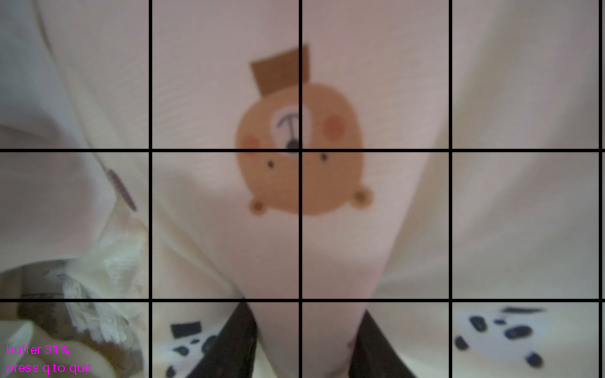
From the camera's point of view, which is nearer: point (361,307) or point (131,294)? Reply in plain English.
Point (361,307) is closer.
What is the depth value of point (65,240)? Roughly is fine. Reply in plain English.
It's about 11 centimeters away.
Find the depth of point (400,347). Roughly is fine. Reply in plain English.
Roughly 11 centimeters from the viewpoint.
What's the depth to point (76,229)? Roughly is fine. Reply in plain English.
Close to 11 centimeters.
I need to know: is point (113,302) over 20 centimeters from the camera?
no
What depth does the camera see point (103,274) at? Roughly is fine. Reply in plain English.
Depth: 12 centimeters.
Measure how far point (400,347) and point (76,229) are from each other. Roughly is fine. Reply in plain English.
Approximately 18 centimeters.
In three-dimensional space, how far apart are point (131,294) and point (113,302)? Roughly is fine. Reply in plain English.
Just about 2 centimeters.
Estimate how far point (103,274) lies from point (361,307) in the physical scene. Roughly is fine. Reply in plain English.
Around 14 centimeters.
